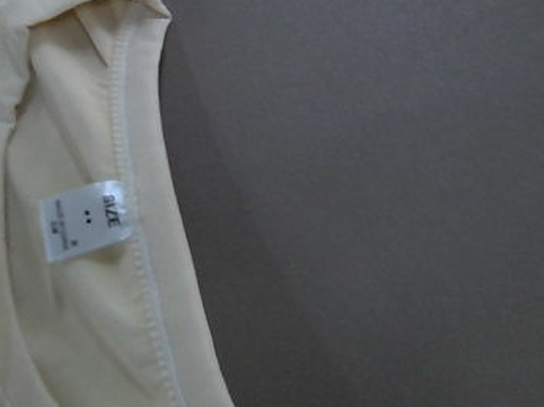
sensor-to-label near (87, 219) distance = 9 inches.
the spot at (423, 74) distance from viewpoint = 9 inches.
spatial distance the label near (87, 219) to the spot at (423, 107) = 4 inches.
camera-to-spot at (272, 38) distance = 10 inches.
